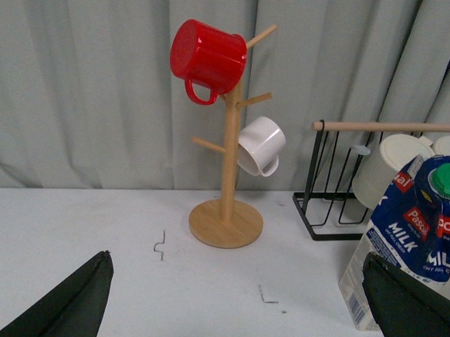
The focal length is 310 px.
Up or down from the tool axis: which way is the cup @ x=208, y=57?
up
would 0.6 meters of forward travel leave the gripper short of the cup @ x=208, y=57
no
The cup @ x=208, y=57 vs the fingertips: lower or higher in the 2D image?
higher
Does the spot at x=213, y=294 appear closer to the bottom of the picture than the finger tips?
yes
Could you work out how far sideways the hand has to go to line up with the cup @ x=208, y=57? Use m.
0.004 meters left
